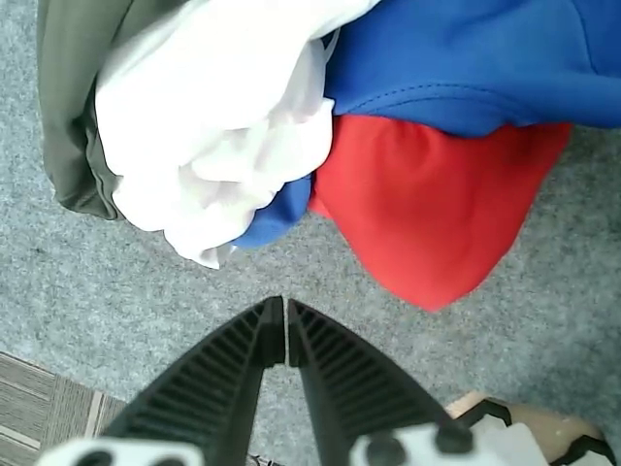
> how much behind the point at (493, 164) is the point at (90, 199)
37 millimetres
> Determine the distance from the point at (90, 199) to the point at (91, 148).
45 millimetres
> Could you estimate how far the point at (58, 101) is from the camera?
159 millimetres
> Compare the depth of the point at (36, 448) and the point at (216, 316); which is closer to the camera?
the point at (216, 316)
